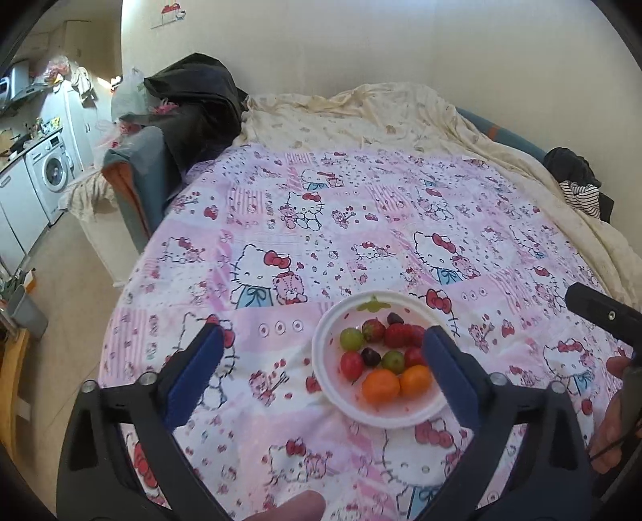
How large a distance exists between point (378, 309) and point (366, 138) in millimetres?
825

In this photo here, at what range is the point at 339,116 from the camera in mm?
1168

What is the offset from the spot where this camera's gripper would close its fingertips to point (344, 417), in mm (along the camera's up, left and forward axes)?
(-144, -25, 103)

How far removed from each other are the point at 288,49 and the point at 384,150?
0.93 metres

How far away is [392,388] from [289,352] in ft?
0.43

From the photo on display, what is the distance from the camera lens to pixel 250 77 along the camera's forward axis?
44.48 inches

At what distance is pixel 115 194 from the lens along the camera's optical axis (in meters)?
0.33

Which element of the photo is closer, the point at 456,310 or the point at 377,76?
the point at 456,310

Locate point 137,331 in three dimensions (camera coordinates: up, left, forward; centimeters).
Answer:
(-9.9, 24.7, 25.1)

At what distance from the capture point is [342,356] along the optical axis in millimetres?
286

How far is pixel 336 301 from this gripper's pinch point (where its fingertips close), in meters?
0.22

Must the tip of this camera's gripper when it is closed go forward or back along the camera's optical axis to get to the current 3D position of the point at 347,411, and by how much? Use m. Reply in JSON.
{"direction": "forward", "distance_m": 0.095}

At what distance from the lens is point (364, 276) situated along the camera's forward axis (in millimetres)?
378

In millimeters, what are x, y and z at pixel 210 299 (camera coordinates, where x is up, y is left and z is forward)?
(-56, 151, 306)

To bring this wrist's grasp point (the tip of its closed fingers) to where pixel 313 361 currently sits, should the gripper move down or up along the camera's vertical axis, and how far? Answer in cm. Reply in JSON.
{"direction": "down", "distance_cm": 8.5}

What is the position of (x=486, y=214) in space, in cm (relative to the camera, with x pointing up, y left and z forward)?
(11.6, -43.9, 55.3)

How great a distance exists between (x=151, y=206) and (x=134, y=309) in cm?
22.9

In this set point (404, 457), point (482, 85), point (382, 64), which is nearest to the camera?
point (404, 457)

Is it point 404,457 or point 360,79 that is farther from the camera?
point 360,79

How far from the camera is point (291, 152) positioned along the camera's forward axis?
79.2 cm

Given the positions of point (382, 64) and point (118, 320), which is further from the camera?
point (382, 64)

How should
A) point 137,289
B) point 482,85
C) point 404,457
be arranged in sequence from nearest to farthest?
point 404,457 < point 137,289 < point 482,85

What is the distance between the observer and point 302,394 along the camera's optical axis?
25.2 cm

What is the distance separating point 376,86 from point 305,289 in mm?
1373

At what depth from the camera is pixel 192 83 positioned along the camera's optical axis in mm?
767

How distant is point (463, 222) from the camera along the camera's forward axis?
1.694 feet

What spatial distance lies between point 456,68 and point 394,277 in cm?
156.7
